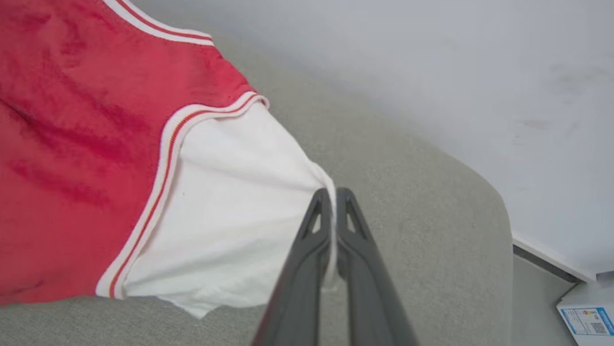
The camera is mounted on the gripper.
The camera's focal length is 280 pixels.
Question: Estimate the camera's range to pixel [592, 160].
(a) 0.454 m (b) 0.794 m (c) 2.436 m (d) 1.391 m
Answer: (a)

Question: Tell me how far into the scene pixel [510, 5] sits, measured from the camera.
(a) 0.544 m (b) 0.356 m
Answer: (b)

Question: depth of pixel [469, 99]
(a) 0.225 m (b) 0.475 m
Answer: (b)

Question: Let me check the distance from pixel [403, 39] to pixel [38, 324].
(a) 0.213 m (b) 0.340 m (c) 0.870 m (d) 0.544 m
Answer: (d)

Question: Quick sanity check: pixel [403, 39] more than 0.9 m out from the camera?
(a) Yes (b) No
Answer: (b)

Question: Which is farther away in this picture, pixel [38, 324] or pixel [501, 4]?
(a) pixel [38, 324] (b) pixel [501, 4]
Answer: (b)

Question: Along the viewing direction, how far away is pixel [593, 115]?
(a) 0.402 m (b) 0.101 m (c) 0.201 m
Answer: (a)

